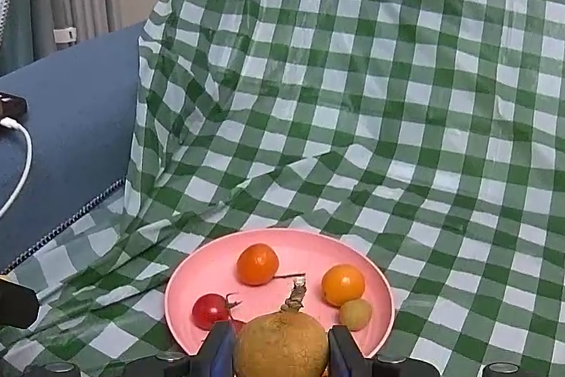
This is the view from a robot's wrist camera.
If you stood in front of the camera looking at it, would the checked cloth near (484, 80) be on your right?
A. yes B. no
B. no
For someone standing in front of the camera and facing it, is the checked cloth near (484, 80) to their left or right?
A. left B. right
A. left
